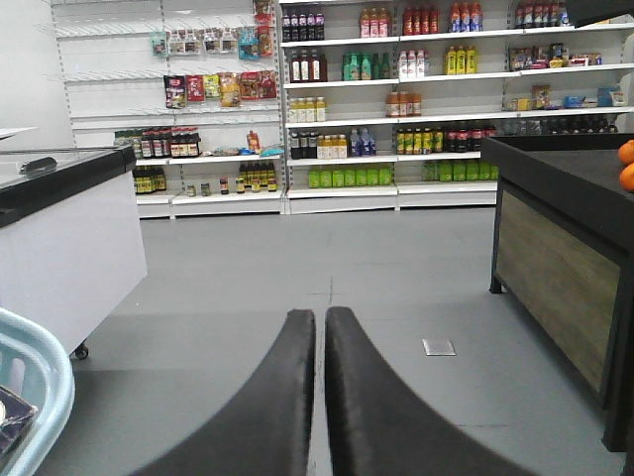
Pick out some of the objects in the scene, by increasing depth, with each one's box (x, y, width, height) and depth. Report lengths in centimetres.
1. light blue plastic basket: [0, 308, 74, 168], 29.4 cm
2. white checkout counter: [0, 148, 147, 210], 140.2 cm
3. black produce stand: [482, 134, 152, 317], 159.5 cm
4. yellow bottle: [456, 46, 11, 28], 370.6 cm
5. yellow bottle: [445, 47, 12, 28], 371.7 cm
6. yellow bottle: [466, 46, 11, 27], 372.7 cm
7. yellow bottle: [315, 96, 12, 26], 375.4 cm
8. white store shelf: [286, 155, 111, 13], 383.9 cm
9. green jar: [344, 169, 12, 17], 399.9 cm
10. black packaged item: [163, 75, 24, 34], 400.0 cm
11. green jar: [356, 168, 12, 18], 400.2 cm
12. green jar: [367, 168, 12, 18], 400.3 cm
13. green jar: [308, 170, 12, 18], 400.5 cm
14. green jar: [332, 170, 13, 17], 401.1 cm

